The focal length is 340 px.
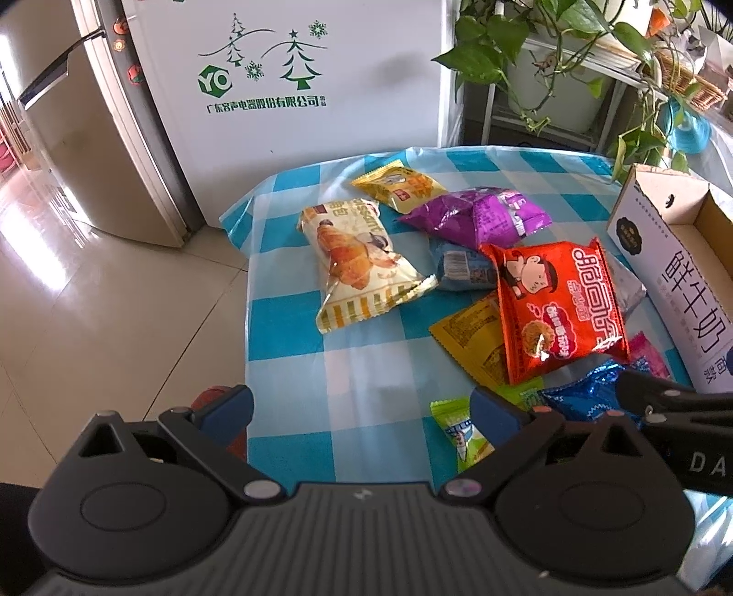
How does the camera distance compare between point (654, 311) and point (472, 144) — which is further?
point (472, 144)

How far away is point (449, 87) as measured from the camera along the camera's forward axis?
0.367 metres

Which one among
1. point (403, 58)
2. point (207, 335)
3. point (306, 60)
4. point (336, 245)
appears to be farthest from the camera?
point (207, 335)

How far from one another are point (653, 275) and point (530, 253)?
15.5cm

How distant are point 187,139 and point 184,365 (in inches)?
16.66

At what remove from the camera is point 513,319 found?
0.645ft

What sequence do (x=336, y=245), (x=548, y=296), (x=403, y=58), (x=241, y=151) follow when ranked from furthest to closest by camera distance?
(x=241, y=151) > (x=403, y=58) > (x=336, y=245) > (x=548, y=296)

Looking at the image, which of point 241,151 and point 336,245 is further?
point 241,151

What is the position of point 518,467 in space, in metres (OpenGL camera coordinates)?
(0.034, -0.035, -0.064)

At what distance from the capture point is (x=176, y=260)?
2.372 feet

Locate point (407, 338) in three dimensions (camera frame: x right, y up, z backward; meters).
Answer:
(0.031, -0.021, -0.233)

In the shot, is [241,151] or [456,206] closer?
[456,206]

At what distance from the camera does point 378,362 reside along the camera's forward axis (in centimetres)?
22.4

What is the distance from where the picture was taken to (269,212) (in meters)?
0.340

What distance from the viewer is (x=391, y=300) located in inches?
8.69

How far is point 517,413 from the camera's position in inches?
3.90

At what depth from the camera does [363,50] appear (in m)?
0.318

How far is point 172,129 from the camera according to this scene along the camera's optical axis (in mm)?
510

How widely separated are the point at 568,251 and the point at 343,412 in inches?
7.21

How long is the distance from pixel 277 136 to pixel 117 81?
36.2 cm

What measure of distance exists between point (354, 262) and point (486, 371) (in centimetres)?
10.7

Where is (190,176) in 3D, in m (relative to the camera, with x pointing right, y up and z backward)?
(-0.356, 0.273, -0.608)

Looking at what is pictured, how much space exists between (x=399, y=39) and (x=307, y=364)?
1.164 ft
